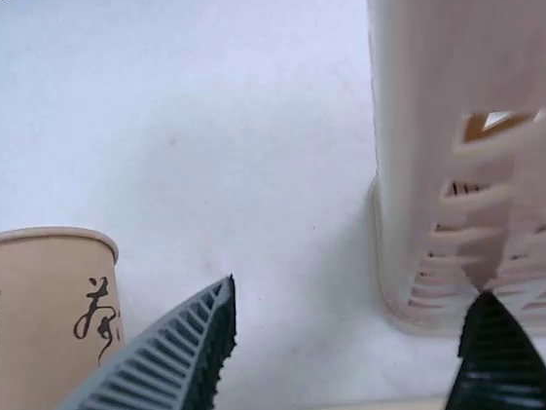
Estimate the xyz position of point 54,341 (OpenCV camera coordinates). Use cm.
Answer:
(-6.7, 4.2, 13.3)

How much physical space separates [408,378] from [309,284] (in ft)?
0.16

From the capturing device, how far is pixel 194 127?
229 mm

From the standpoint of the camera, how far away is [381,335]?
0.544ft

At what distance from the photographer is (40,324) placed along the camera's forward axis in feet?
0.43

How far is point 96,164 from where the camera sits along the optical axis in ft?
0.77

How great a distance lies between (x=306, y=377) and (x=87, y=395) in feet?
0.34

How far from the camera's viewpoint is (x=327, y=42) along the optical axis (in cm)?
23.3

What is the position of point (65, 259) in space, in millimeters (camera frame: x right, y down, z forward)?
(-70, 18, 146)

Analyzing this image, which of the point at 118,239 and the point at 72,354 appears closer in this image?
the point at 72,354

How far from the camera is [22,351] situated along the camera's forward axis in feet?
0.42

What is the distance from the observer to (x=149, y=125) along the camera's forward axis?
0.24m

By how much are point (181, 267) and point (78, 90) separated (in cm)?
13.9

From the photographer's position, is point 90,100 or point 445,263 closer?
point 445,263

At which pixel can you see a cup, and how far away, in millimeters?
(31, 313), 133 millimeters

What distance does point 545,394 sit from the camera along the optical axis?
8.2 cm

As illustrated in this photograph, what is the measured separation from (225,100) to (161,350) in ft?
0.54

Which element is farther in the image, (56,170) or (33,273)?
(56,170)
